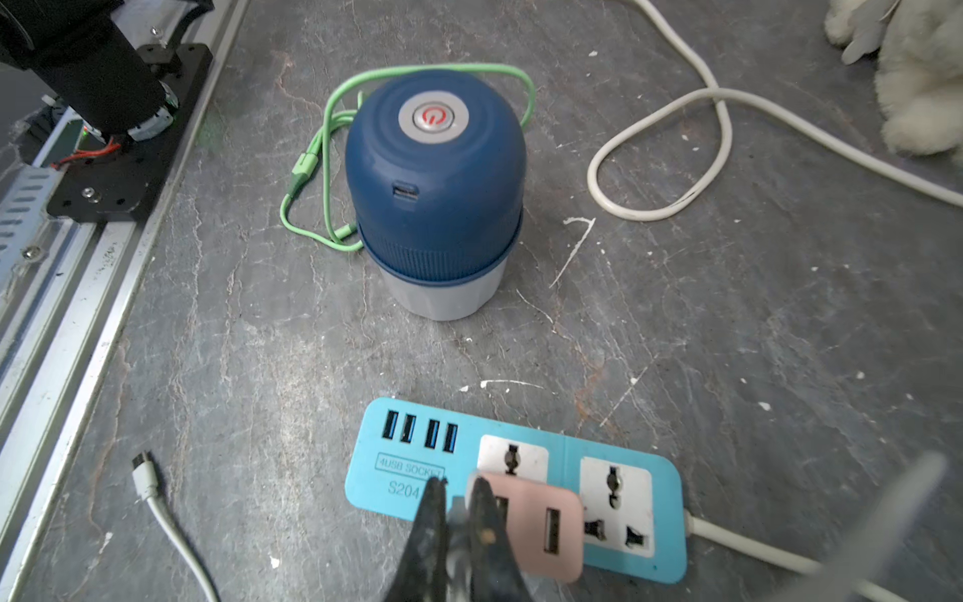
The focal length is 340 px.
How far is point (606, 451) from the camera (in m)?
0.166
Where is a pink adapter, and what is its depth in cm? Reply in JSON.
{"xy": [542, 525], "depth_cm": 12.3}
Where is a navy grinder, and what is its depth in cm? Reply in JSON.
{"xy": [435, 191], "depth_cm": 13.2}
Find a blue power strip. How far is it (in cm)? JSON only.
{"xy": [374, 490], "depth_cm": 16.0}
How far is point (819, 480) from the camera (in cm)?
18.9
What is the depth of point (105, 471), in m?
0.190
